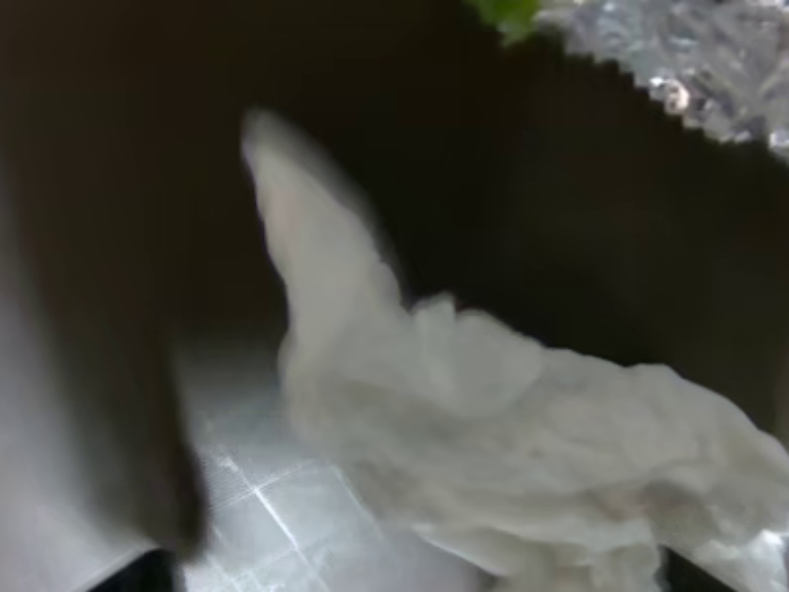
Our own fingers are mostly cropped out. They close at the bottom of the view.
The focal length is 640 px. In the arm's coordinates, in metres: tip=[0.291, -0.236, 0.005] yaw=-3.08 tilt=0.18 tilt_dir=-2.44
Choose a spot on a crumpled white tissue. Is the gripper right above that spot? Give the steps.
Crumpled white tissue: at (557, 454)
Spot straight below the gripper: (383, 532)
Error right in the image ≈ 0.022 m
Error up in the image ≈ 0.022 m
Image right, in the arm's axes = (cos(yaw), sin(yaw)) = (cos(-3.08), sin(-3.08)) = (-0.998, -0.062)
Image up, in the arm's axes = (-sin(yaw), cos(yaw)) = (0.062, -0.998)
Move = error right × image right + error up × image up = 0.022 × (-0.998, -0.062) + 0.022 × (0.062, -0.998) = (-0.021, -0.023) m
Goal = tip + move = (0.291, -0.236) + (-0.021, -0.023) = (0.270, -0.259) m
Distance to move = √((-0.021)² + (-0.023)²) = 0.031 m
Lined up (within 0.02 m)? 0.031 ≥ 0.02, so no
